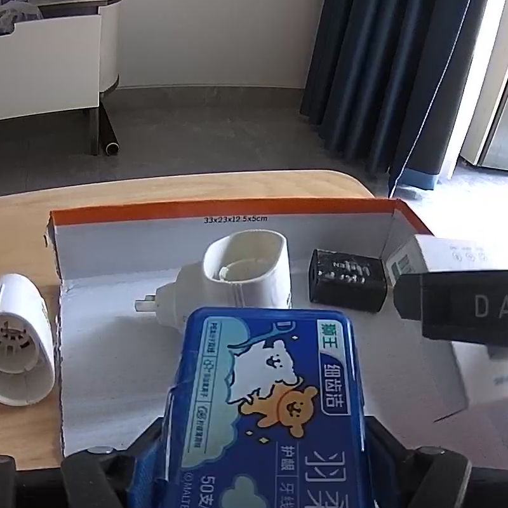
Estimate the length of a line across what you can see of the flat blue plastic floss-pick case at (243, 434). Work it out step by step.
Real size ~ 5.3 cm
Edge pixels: (163, 432), (363, 437)
Apparent size = sqrt((363 - 163)**2 + (437 - 432)**2) = 200 px
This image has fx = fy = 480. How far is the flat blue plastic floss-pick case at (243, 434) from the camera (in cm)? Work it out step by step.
Distance from the camera = focal length * real size / apparent size = 480 * 5.3 / 200 = 12.7 cm
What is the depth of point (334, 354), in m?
0.142
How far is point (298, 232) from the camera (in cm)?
29.2
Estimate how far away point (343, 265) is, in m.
0.281
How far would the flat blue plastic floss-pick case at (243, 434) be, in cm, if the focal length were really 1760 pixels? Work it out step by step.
Distance from the camera = focal length * real size / apparent size = 1760 * 5.3 / 200 = 46.6 cm
